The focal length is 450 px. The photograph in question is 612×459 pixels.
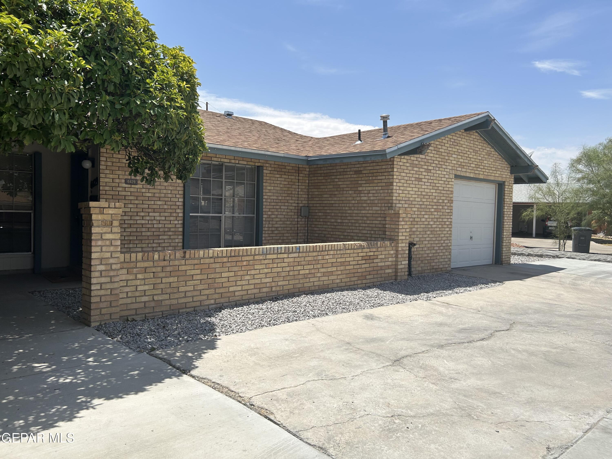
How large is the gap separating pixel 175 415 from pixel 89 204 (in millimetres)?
3332

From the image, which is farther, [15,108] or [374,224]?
[374,224]

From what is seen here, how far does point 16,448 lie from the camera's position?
312 centimetres

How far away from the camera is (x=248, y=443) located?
328 centimetres

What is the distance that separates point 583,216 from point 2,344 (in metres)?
30.5

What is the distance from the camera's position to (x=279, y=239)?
11789 millimetres

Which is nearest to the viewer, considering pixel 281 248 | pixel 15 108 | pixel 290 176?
pixel 15 108

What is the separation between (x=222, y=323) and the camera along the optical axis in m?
6.41

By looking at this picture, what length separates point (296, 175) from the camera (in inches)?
477

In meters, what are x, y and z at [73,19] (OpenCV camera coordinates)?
(-2.81, -2.54, 5.46)

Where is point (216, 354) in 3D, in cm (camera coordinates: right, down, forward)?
(-103, 143, 518)

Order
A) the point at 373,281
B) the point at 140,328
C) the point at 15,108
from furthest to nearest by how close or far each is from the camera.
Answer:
1. the point at 373,281
2. the point at 140,328
3. the point at 15,108

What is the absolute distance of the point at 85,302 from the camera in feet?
19.9

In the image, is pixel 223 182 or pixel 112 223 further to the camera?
pixel 223 182

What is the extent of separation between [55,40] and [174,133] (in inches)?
68.3

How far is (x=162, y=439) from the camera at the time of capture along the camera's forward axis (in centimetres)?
328

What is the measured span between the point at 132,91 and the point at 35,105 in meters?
1.25

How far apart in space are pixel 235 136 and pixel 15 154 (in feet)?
16.3

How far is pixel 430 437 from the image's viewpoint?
11.4 ft

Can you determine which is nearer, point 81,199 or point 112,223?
point 112,223

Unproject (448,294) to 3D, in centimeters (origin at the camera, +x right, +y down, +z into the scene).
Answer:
(293, 133, 930)

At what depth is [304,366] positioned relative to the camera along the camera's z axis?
488cm

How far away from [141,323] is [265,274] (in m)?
2.30
